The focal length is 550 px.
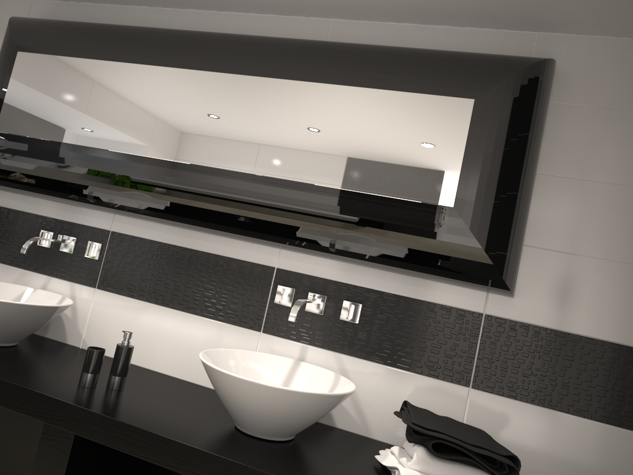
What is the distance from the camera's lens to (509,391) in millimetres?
1987

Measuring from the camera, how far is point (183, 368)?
2.37 metres

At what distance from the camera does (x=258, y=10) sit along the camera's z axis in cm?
250

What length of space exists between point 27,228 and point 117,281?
0.61m

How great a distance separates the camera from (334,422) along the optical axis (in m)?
2.15

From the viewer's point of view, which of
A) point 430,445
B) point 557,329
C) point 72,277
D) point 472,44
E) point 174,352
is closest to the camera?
point 430,445

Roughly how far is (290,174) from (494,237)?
77 centimetres

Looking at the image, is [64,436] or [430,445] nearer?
[430,445]

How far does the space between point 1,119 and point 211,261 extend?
120 cm

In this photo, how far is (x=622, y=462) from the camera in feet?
6.08

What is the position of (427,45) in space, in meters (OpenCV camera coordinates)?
(0.46, -0.72, 2.28)

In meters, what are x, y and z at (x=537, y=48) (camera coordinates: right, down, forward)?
(0.87, -0.67, 2.15)

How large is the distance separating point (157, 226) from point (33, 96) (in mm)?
823

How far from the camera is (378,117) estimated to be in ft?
6.62

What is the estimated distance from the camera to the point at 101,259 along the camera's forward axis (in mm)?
2578

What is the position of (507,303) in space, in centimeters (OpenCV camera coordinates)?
(71, 31, 204)

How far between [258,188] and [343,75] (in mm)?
543

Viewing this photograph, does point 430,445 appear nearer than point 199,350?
Yes

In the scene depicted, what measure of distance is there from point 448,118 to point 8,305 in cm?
179

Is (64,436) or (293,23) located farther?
(293,23)

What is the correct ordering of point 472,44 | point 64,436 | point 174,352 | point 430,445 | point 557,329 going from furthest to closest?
point 174,352 > point 472,44 > point 557,329 > point 64,436 > point 430,445

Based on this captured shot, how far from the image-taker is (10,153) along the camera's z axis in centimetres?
252

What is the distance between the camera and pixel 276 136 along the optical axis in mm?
2126
